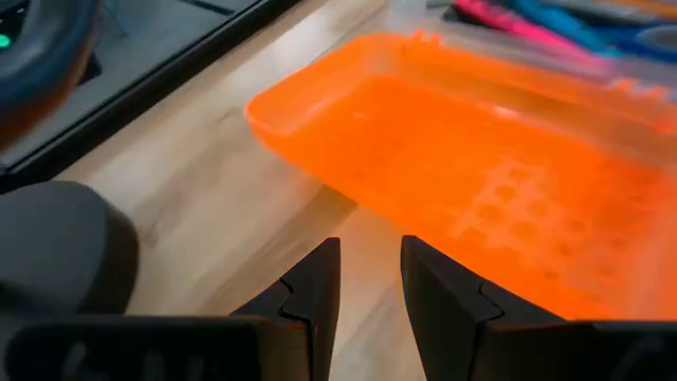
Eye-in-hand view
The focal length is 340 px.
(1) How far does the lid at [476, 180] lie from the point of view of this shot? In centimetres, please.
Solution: 19.9 cm
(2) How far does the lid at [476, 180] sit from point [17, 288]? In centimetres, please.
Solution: 26.1 cm
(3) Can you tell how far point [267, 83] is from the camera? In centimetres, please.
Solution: 30.6 cm
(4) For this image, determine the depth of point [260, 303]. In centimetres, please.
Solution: 6.5 cm
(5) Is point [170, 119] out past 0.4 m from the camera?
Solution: No
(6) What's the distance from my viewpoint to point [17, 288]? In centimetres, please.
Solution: 18.4 cm
